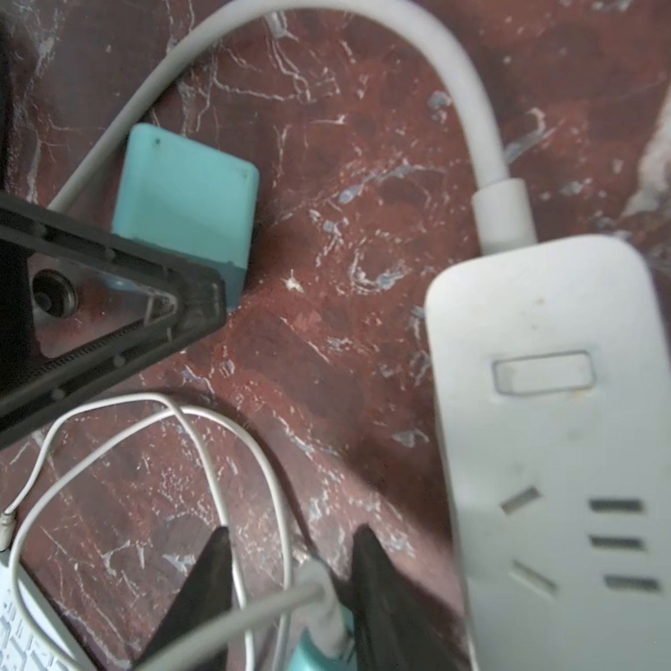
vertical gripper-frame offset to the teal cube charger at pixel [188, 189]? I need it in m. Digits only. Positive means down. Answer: -0.071
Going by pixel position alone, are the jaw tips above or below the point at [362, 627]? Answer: Above.
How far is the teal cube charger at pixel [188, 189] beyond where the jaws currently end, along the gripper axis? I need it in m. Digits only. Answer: 0.064
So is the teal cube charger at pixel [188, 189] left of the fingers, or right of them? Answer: left
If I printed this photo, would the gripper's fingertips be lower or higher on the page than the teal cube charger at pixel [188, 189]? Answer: Lower.
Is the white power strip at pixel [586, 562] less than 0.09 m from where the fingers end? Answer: Yep.
